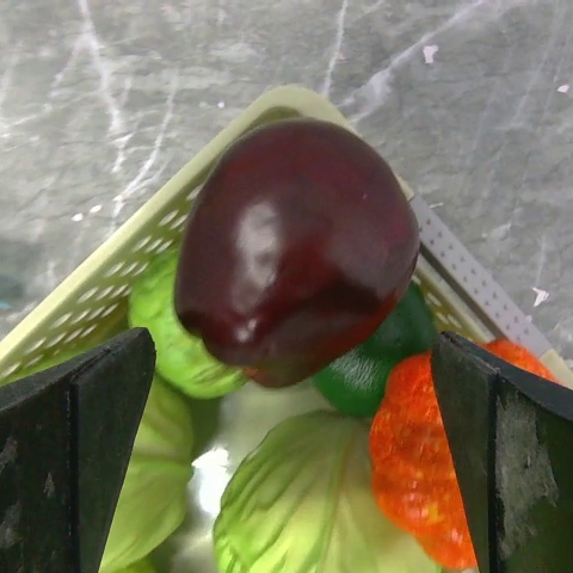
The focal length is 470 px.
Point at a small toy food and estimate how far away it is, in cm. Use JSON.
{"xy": [299, 244], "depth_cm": 13.4}
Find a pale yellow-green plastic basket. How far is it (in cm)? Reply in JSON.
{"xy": [84, 310], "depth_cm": 19.3}
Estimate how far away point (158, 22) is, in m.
0.245
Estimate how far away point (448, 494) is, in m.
0.147
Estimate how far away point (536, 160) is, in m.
0.258
